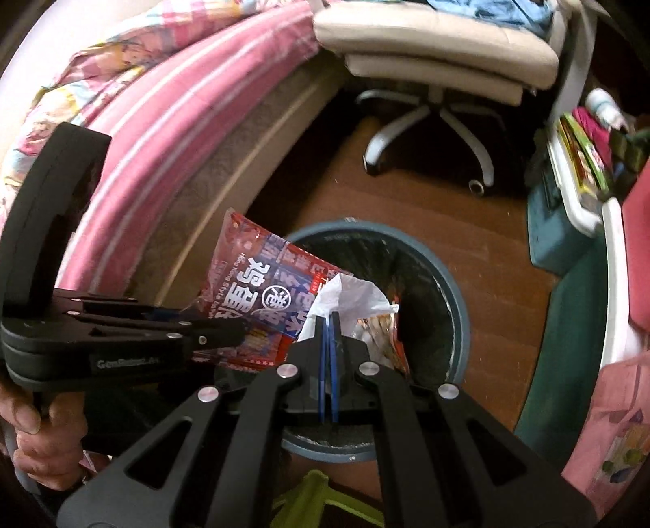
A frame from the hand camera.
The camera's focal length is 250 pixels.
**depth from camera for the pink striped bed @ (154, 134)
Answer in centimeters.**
Maybe 28.7 cm.

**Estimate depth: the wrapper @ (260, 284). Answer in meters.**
About 0.167 m.

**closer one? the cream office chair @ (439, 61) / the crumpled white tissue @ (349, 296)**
That would be the crumpled white tissue.

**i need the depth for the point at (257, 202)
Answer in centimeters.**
It's about 76.0 cm away.

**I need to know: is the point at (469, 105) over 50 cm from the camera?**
Yes

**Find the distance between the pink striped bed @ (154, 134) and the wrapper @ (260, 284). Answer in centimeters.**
Roughly 33.2 cm in a straight line.

